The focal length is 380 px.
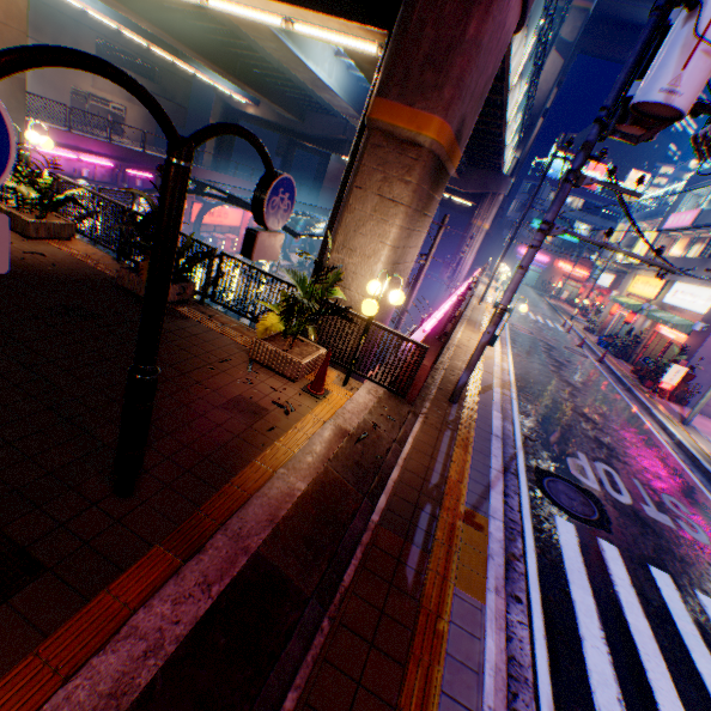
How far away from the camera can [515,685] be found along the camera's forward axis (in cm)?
379

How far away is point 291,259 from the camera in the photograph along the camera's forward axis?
44.5 m

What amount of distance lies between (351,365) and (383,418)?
44.9 inches

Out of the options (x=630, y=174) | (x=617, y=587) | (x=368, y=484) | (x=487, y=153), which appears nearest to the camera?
(x=368, y=484)

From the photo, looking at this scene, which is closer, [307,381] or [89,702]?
[89,702]

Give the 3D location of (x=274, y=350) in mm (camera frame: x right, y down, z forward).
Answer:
(-1420, -93, 6689)

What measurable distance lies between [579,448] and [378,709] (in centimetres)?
878

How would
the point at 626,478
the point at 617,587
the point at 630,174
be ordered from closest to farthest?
1. the point at 617,587
2. the point at 626,478
3. the point at 630,174

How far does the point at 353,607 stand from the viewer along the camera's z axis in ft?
12.1

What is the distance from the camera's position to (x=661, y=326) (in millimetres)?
22514

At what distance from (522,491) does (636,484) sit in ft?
13.5

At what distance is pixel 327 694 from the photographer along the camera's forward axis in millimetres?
2977

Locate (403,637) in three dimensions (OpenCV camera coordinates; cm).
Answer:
(45, 265, 361)

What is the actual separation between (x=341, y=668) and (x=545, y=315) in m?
36.2

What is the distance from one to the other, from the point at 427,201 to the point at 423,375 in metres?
3.87

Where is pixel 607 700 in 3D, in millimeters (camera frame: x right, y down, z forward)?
(2608, 3579, 4016)

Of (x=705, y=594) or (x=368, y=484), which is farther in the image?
(x=705, y=594)

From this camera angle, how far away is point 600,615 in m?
5.03

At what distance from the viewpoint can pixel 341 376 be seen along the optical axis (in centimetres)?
773

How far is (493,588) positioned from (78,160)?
28227mm

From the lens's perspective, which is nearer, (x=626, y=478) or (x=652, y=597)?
(x=652, y=597)

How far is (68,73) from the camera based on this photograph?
121 feet

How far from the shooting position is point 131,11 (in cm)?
2020
